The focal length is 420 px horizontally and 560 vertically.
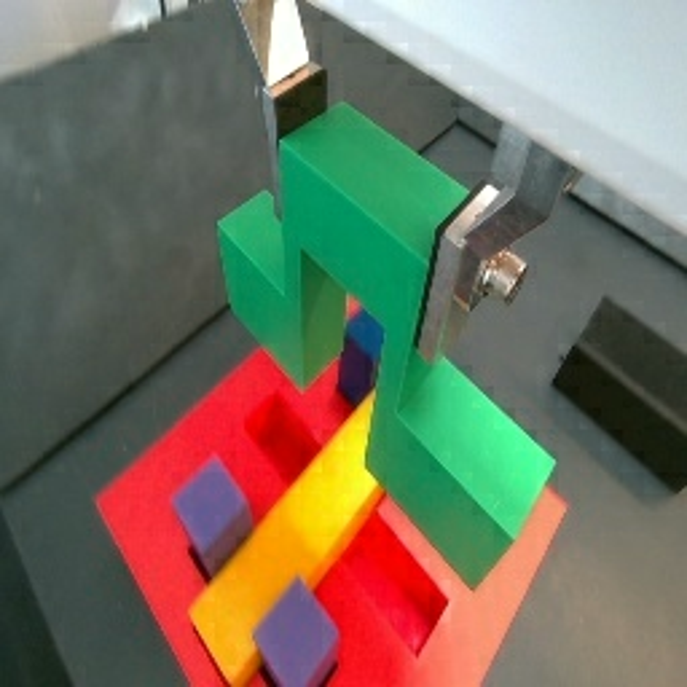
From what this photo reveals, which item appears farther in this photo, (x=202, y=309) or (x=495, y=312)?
(x=495, y=312)

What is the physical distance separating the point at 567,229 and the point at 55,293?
56.1cm

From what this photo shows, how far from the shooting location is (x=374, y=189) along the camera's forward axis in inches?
5.20

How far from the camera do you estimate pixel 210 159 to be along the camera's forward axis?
0.419 meters

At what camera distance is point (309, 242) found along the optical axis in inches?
6.09

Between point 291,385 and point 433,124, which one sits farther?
point 433,124

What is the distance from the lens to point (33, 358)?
0.339m

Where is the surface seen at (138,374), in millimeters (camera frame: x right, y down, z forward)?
(-181, 19, 385)

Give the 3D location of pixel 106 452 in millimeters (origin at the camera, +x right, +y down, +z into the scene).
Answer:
(-195, 67, 355)

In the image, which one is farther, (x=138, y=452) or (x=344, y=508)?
(x=138, y=452)

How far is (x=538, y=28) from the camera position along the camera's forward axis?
60 millimetres

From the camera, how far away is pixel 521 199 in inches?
3.67

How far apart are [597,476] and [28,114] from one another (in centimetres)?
52.6

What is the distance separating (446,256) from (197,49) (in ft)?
1.299

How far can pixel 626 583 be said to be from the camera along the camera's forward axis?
31.9cm

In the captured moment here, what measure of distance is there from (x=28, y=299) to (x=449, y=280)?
0.359 meters

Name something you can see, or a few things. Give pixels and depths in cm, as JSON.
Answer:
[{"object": "board", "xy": [151, 497], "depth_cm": 28.1}]

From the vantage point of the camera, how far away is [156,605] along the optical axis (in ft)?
0.819
